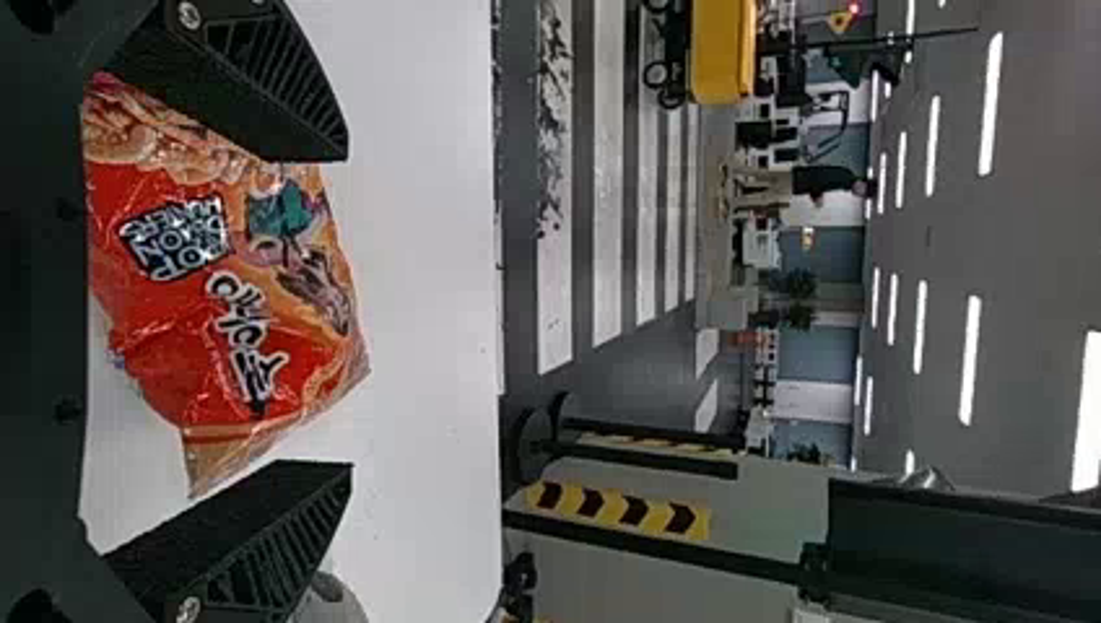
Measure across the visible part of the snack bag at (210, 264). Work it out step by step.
Real span ≈ 12.6 cm
Opposite edges: (101, 298), (334, 226)
Apparent span = √((334 − 101)² + (298 − 226)²) = 244 px
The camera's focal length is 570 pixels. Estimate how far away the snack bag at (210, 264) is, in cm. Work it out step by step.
Depth = focal length × real span ÷ apparent span = 570 × 12.6 ÷ 244 = 29.4 cm
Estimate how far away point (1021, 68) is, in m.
4.471
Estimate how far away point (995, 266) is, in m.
4.831
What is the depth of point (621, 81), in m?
3.512
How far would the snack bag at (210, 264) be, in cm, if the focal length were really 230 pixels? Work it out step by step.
Depth = focal length × real span ÷ apparent span = 230 × 12.6 ÷ 244 = 11.9 cm
